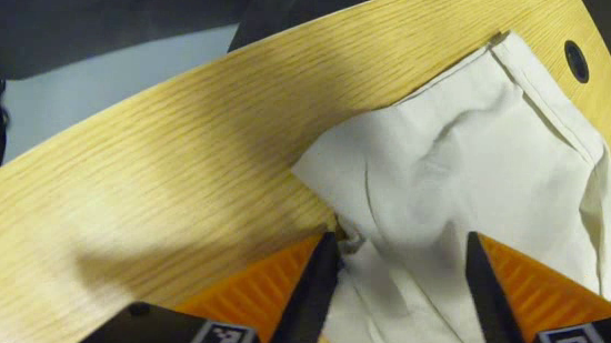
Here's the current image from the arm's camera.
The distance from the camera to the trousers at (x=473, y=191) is 177 mm.
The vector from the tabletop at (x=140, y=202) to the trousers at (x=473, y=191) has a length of 162 mm.
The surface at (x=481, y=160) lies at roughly 184 mm from the camera.
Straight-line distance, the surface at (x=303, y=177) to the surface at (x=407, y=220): 51 mm.
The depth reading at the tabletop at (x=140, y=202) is 133 mm.
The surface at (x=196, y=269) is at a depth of 137 mm.
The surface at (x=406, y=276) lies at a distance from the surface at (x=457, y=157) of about 78 mm.
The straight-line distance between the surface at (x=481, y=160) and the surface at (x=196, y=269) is 161 mm.
